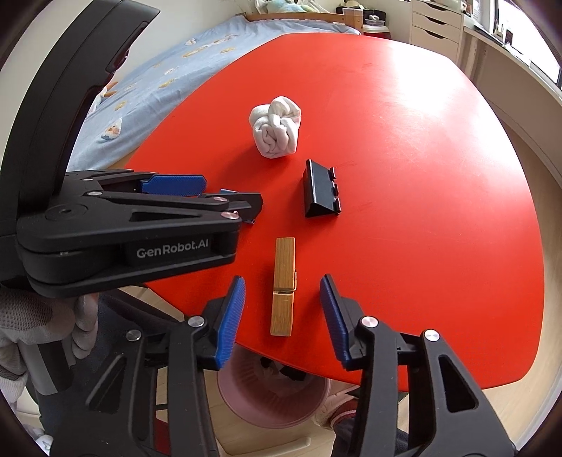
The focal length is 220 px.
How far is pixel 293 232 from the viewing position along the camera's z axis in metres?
0.15

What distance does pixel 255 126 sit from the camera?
0.519 ft

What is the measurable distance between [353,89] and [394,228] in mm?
207

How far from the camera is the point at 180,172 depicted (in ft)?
0.67

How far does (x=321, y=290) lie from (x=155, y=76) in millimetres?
1187

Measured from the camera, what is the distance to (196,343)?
0.07 meters

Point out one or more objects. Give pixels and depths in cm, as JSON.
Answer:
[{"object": "pink bin", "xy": [274, 397], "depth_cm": 40.7}, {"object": "wooden peg", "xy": [282, 286], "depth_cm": 12.3}]

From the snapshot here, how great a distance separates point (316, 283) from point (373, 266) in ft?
0.13

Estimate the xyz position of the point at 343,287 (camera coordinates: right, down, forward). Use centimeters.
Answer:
(3.8, 3.6, 12.5)

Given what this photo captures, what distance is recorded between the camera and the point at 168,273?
0.06 m

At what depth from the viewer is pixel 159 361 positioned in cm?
6.1

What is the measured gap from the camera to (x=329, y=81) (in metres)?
0.25

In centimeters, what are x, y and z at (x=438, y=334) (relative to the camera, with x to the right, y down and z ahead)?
(6.4, 4.3, 6.3)

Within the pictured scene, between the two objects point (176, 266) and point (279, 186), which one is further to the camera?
point (279, 186)

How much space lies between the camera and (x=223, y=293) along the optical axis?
136 millimetres

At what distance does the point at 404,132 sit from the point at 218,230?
0.21m

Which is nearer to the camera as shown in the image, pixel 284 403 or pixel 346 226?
pixel 346 226

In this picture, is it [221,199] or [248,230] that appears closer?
[221,199]
